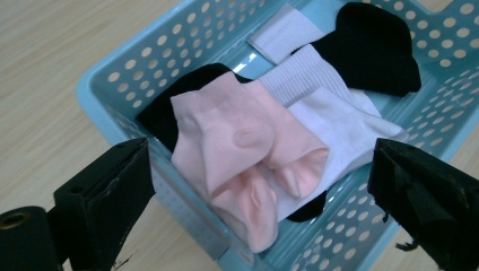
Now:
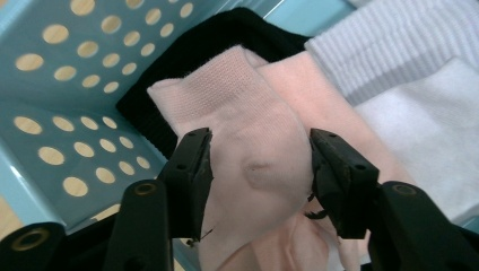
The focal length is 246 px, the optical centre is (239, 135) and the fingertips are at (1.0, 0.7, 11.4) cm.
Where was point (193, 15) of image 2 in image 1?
[189, 66]
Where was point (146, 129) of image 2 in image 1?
[157, 131]
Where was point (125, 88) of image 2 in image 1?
[144, 106]
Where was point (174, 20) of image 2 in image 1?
[180, 68]
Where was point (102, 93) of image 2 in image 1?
[131, 106]
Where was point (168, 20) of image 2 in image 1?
[177, 67]
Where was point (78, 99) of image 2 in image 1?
[120, 107]
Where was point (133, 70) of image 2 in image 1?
[152, 94]
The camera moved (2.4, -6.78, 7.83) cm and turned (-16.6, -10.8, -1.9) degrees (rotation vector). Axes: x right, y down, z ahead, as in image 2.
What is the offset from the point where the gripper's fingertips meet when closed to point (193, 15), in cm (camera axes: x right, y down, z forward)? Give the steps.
In image 1: (189, 66)
Lens distortion: small
With the camera's turn undone = (189, 66) rotated by (16.6, 10.8, 1.9) degrees = (237, -19)
Shift in x = 237 − 193 = 44 px
Pixels from centre = 237 − 239 = -2 px
Depth = (focal length × move right − pixels from centre × move ahead) / shift = (246 × 2.4 − (-2) × 7.83) / 44 = (590.4 − (-15.66)) / 44 = 606.06 / 44 = 13.8 cm
Right of the camera = (x − centre x) × depth / focal length = (193 − 239) × 13.8 / 246 = -2.6 cm
Down from the camera = (y − centre y) × depth / focal length = (15 − 135) × 13.8 / 246 = -6.7 cm
From the fingertips = (right, down, depth) − fingertips = (-2.6, -6.7, 13.8) − (1.0, 0.7, 11.4) = (-3.6, -7.4, 2.4) cm
If I closed now, would that point be between the fingertips? no
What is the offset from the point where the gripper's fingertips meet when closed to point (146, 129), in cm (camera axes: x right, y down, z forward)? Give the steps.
In image 1: (157, 131)
Lens distortion: small
With the camera's turn undone = (157, 131) rotated by (16.6, 10.8, 1.9) degrees = (205, 57)
Shift in y = 57 − 129 = -72 px
Pixels from centre = 57 − 135 = -78 px
Depth = (focal length × move down − pixels from centre × move ahead) / shift = (246 × (-6.78) − (-78) × 7.83) / (-72) = (-1667.88 − (-610.74)) / (-72) = -1057.14 / (-72) = 14.7 cm
Right of the camera = (x − centre x) × depth / focal length = (146 − 239) × 14.7 / 246 = -5.6 cm
Down from the camera = (y − centre y) × depth / focal length = (129 − 135) × 14.7 / 246 = -0.4 cm
From the fingertips = (right, down, depth) − fingertips = (-5.6, -0.4, 14.7) − (1.0, 0.7, 11.4) = (-6.6, -1.1, 3.3) cm
If I closed now, would that point be between the fingertips? no
